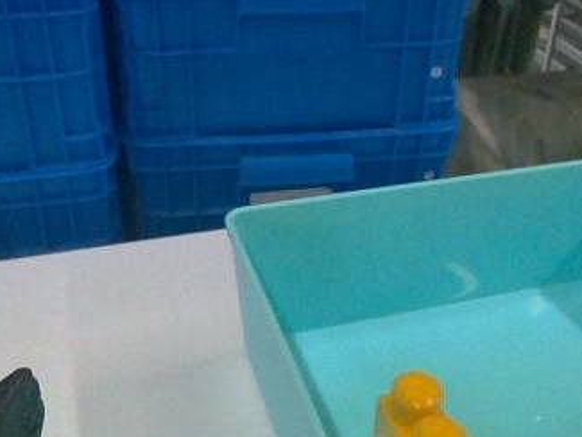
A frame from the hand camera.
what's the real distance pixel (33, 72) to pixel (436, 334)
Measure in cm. about 35.5 cm
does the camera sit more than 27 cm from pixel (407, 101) yep
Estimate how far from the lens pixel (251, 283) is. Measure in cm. about 37.5 cm
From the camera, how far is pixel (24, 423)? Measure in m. about 0.095 m
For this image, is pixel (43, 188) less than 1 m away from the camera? yep
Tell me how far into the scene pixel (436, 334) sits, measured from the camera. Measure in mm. about 491 mm
